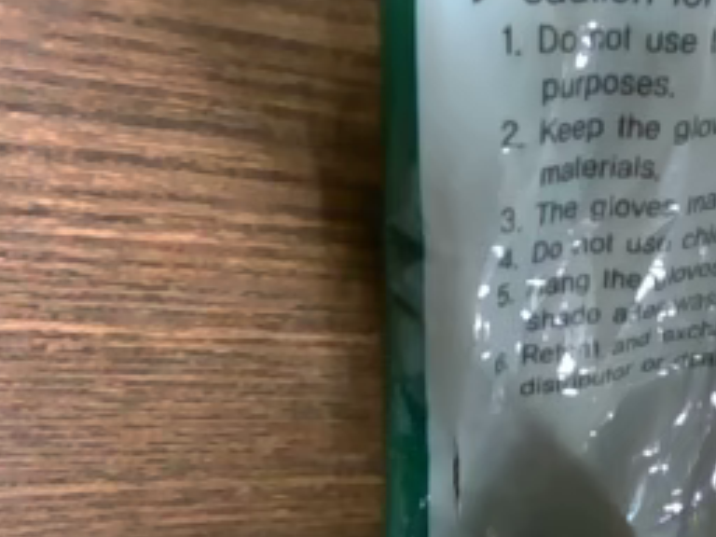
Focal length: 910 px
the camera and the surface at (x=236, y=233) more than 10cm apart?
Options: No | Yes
No
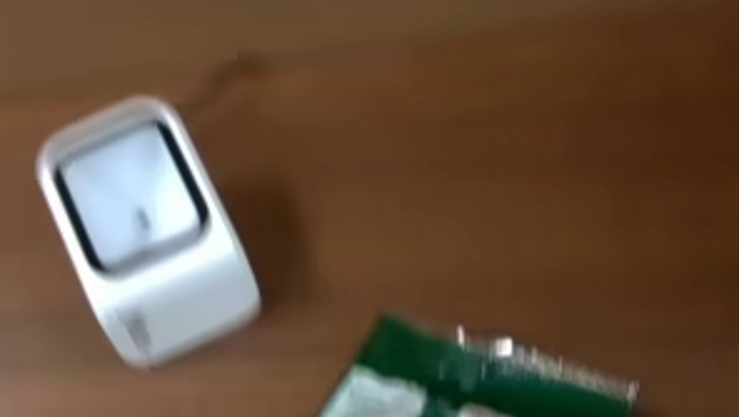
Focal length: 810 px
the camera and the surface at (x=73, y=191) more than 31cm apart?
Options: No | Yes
Yes
